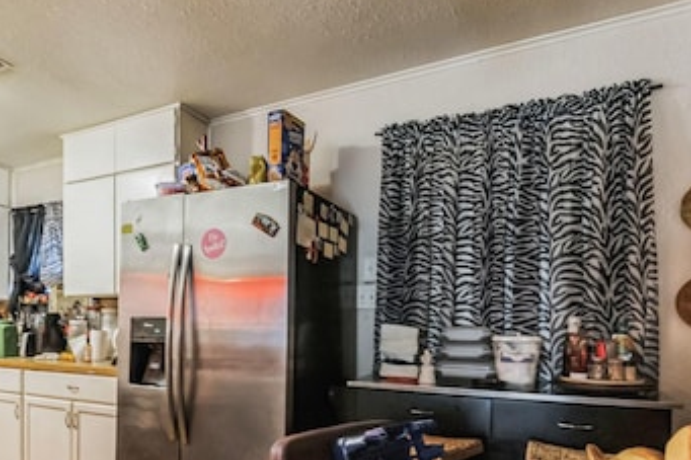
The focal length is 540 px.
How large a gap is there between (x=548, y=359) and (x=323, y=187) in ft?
4.58

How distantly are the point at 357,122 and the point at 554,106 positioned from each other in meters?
0.91

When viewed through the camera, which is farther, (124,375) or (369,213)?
(369,213)

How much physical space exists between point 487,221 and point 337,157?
34.4 inches

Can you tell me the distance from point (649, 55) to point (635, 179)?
512 millimetres

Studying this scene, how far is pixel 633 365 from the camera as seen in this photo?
89.5 inches

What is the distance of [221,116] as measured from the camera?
333cm

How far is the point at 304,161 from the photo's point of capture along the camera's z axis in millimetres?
2732

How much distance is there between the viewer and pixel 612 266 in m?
2.42

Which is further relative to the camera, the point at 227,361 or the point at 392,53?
the point at 392,53

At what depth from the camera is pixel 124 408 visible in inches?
93.9

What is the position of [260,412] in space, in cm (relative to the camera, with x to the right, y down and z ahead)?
(-36, 76, 215)

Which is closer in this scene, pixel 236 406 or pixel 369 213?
pixel 236 406

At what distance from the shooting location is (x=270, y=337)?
2181mm

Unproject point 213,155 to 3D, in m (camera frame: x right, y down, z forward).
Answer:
(-0.67, -0.37, 2.69)

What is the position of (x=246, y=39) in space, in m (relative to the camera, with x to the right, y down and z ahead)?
(-0.47, -0.83, 2.48)

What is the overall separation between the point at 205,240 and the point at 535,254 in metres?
1.41

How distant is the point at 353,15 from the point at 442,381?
157cm

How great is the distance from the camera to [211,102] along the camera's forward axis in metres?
3.11

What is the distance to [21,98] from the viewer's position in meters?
2.81

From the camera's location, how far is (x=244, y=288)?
2251 millimetres
